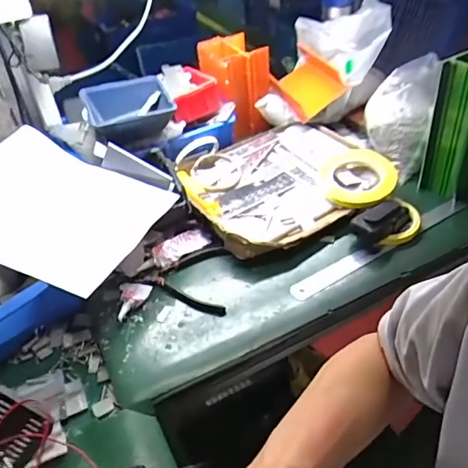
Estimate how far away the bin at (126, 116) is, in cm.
82.8
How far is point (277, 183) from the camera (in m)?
0.805
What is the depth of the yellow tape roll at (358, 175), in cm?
79.6
